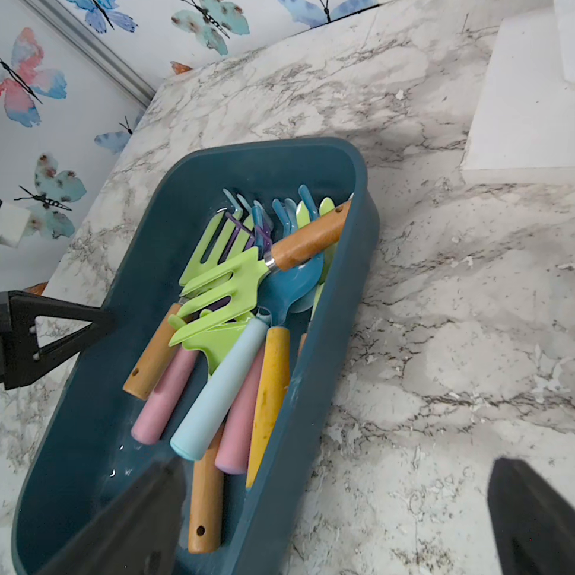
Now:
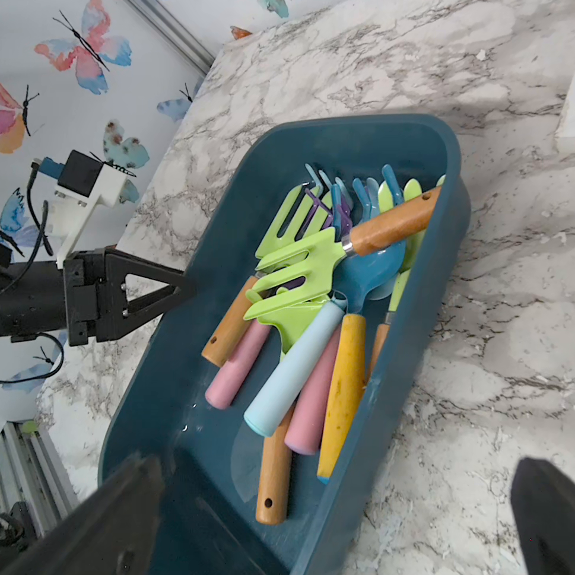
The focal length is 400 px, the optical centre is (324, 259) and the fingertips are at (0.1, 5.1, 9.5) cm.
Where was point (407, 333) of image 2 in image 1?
[322, 340]
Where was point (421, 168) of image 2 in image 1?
[336, 188]
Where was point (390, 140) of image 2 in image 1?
[304, 163]
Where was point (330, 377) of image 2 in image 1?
[256, 391]
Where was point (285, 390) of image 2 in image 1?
[214, 409]
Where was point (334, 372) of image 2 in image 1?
[260, 385]
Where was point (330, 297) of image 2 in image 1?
[255, 314]
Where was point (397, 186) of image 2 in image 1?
[313, 205]
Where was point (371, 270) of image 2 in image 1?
[293, 285]
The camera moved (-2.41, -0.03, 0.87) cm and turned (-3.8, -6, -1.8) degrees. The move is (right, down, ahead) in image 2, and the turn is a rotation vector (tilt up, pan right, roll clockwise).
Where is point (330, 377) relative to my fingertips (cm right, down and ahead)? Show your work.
In image 1: (256, 391)
Lens distortion: small
Corrected for the turn = (256, 391) rotated by (3.8, 6, 1.8) degrees = (296, 359)
Parallax in x = 296 − 330 = -34 px
Pixels from centre = 296 − 324 = -28 px
Depth = (focal length × move right − pixels from centre × move ahead) ÷ parallax = (400 × (-2.41) − (-28) × 0.87) ÷ (-34) = (-964 − (-24.36)) ÷ (-34) = -939.64 ÷ (-34) = 27.6 cm
Right of the camera ≈ 0.4 cm
Down from the camera ≈ 7.6 cm
From the fingertips = (right, down, depth) − fingertips = (0.4, 7.6, 27.6) − (0.1, 5.1, 9.5) = (0.3, 2.5, 18.1) cm
Would the fingertips close on that exact spot? no
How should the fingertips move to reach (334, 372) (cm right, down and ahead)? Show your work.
In image 1: (260, 385)
Lens distortion: small
Corrected for the turn = (260, 385) rotated by (3.8, 6, 1.8) degrees = (300, 354)
Parallax in x = 300 − 334 = -34 px
Pixels from centre = 300 − 324 = -24 px
Depth = (focal length × move right − pixels from centre × move ahead) ÷ parallax = (400 × (-2.41) − (-24) × 0.87) ÷ (-34) = (-964 − (-20.88)) ÷ (-34) = -943.12 ÷ (-34) = 27.7 cm
Right of the camera ≈ 0.7 cm
Down from the camera ≈ 7.3 cm
From the fingertips = (right, down, depth) − fingertips = (0.7, 7.3, 27.7) − (0.1, 5.1, 9.5) = (0.6, 2.2, 18.2) cm
Would the fingertips close on that exact spot? no
